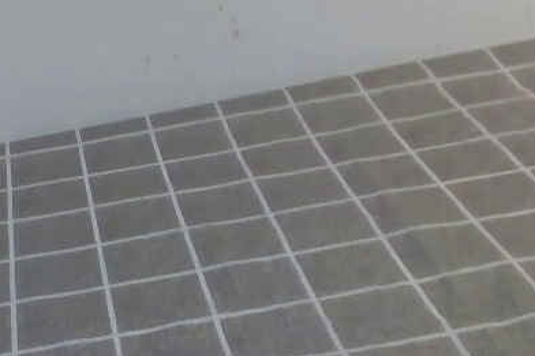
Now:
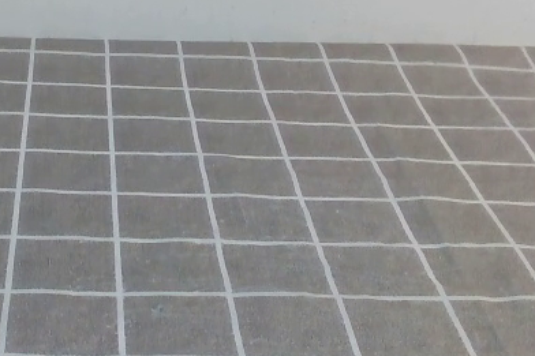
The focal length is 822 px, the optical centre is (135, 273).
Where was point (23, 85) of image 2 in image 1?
[4, 192]
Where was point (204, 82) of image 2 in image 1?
[177, 153]
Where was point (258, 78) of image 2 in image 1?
[230, 137]
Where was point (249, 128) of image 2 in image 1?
[228, 191]
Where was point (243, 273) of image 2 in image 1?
[245, 346]
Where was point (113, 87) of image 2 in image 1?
[91, 177]
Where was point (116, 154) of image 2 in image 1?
[103, 246]
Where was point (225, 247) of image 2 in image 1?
[224, 322]
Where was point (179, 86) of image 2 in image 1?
[154, 162]
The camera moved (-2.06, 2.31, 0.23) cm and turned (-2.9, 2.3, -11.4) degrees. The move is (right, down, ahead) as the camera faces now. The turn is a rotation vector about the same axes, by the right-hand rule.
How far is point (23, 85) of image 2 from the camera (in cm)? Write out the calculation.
Same point in image 1: (4, 192)
Lens distortion: small
With the camera's turn undone = (4, 192) rotated by (2.9, -2.3, 11.4) degrees = (-8, 121)
Parallax in y = 121 - 85 = 36 px
Pixels from centre = 121 - 273 = -152 px
Depth = (focal length × move down - pixels from centre × move ahead) / parallax = (822 × 2.31 - (-152) × 0.23) / 36 = (1898.82 - (-34.96)) / 36 = 1933.78 / 36 = 53.7 cm
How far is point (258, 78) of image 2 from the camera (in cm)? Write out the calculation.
Same point in image 1: (230, 137)
Lens distortion: small
With the camera's turn undone = (230, 137) rotated by (2.9, -2.3, 11.4) degrees = (227, 113)
Parallax in y = 113 - 78 = 35 px
Pixels from centre = 113 - 273 = -160 px
Depth = (focal length × move down - pixels from centre × move ahead) / parallax = (822 × 2.31 - (-160) × 0.23) / 35 = (1898.82 - (-36.8)) / 35 = 1935.62 / 35 = 55.3 cm
